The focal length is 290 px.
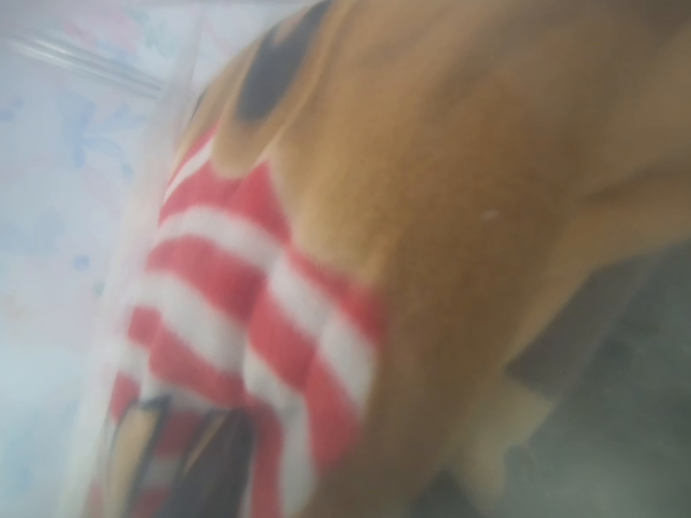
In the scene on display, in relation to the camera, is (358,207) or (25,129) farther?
(25,129)

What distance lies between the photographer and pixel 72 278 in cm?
51.4

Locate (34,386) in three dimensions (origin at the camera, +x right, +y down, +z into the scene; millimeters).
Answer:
(-557, 214, 475)

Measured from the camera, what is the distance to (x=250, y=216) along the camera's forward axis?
7.5 centimetres

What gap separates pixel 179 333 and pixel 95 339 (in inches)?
24.73

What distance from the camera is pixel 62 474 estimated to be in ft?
1.607

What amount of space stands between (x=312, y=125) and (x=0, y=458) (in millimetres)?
778

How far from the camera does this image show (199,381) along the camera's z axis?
84mm

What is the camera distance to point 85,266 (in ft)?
1.725

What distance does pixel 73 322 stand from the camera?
509 millimetres

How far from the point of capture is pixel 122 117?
1.914ft

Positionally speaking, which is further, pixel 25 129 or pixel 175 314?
pixel 25 129

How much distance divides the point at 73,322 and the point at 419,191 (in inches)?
27.89

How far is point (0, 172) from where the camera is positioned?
1.557ft

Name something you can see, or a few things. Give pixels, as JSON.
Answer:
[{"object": "blanket", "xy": [464, 179]}]

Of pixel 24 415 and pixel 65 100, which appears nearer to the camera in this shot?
pixel 24 415

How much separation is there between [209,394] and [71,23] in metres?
0.718

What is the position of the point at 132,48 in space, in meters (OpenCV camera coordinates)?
(-0.401, -0.368, 0.513)
